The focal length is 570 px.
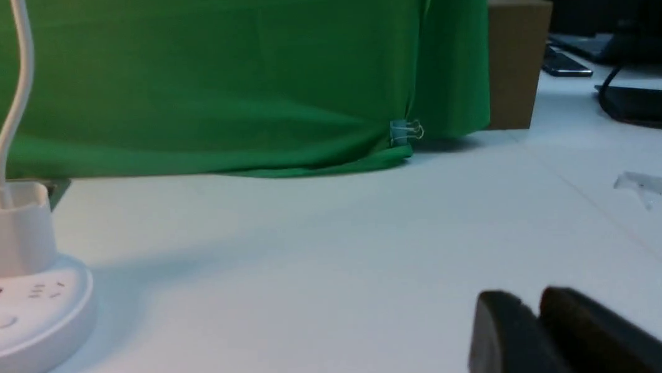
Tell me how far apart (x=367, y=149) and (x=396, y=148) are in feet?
0.11

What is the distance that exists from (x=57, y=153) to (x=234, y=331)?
13.49 inches

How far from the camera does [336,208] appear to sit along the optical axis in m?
0.58

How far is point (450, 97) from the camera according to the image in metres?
0.70

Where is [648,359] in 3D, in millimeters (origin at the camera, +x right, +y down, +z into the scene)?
(51, 28, 93)

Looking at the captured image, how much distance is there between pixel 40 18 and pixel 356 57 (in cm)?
32.7

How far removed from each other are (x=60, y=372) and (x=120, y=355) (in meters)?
0.04

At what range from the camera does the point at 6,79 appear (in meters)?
0.58

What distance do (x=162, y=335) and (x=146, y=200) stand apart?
22.1 centimetres

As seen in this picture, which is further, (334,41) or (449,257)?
(334,41)

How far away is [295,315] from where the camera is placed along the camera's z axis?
0.42 m

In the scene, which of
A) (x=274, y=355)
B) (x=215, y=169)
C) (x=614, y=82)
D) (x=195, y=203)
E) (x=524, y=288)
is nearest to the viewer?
(x=274, y=355)

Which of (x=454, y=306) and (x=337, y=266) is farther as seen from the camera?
(x=337, y=266)

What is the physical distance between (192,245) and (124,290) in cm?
7.9

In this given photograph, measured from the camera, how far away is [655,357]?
0.308 ft

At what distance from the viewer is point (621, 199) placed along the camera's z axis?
2.035 ft

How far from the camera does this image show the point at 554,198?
2.019 ft

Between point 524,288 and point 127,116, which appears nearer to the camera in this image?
point 524,288

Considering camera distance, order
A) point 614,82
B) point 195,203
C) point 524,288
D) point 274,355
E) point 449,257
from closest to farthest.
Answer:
point 274,355 → point 524,288 → point 449,257 → point 195,203 → point 614,82

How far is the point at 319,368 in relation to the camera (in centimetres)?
37.2

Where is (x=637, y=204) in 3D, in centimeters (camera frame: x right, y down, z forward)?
(31.9, 1.9, 60.9)

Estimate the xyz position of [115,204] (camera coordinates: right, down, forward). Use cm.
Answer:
(-22.0, 1.9, 57.3)

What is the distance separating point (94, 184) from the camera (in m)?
0.61
